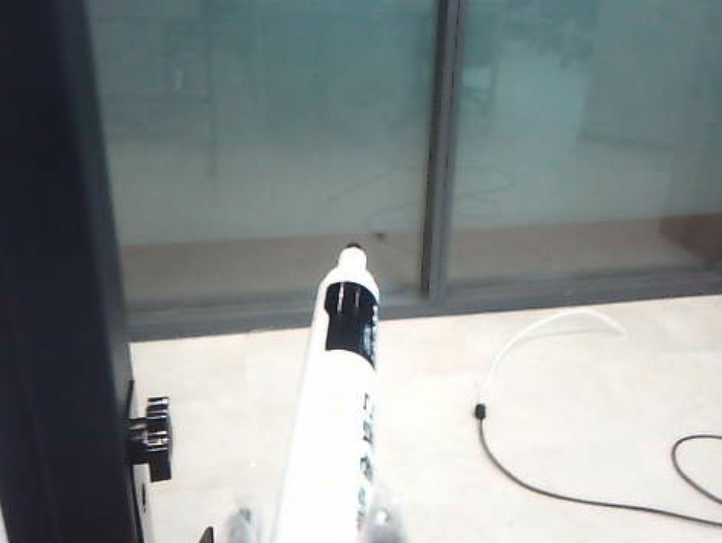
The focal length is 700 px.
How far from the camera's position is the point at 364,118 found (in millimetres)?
1776

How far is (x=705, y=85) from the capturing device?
1.910 meters

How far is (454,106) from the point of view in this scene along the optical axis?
1.775 m

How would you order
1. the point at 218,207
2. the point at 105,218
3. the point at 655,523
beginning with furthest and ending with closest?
the point at 218,207 → the point at 655,523 → the point at 105,218

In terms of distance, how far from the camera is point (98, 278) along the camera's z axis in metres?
0.163

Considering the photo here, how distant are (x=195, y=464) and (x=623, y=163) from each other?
1.397 metres

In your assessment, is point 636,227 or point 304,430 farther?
point 636,227

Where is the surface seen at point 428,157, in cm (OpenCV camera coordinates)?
(18.1, -30.6, 185.5)

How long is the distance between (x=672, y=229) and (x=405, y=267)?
2.749 ft

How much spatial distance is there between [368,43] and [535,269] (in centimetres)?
84.1

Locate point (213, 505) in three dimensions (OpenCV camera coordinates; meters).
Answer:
(-0.279, 0.444, 1.348)

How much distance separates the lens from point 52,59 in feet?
0.456

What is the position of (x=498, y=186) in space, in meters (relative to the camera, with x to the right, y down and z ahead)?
(0.384, -0.237, 1.926)

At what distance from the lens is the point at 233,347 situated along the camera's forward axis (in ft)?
6.085

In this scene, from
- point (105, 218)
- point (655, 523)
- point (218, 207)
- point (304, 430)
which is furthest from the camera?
point (218, 207)

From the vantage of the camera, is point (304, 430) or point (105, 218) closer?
point (304, 430)

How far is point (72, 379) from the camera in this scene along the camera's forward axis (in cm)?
17.3

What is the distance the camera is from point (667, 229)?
2.111 m

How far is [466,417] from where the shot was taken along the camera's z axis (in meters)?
1.636

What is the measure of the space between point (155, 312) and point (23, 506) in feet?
5.749

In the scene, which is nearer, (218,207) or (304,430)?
(304,430)

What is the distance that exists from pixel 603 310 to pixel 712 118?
2.080 feet

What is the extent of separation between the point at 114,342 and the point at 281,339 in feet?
5.685
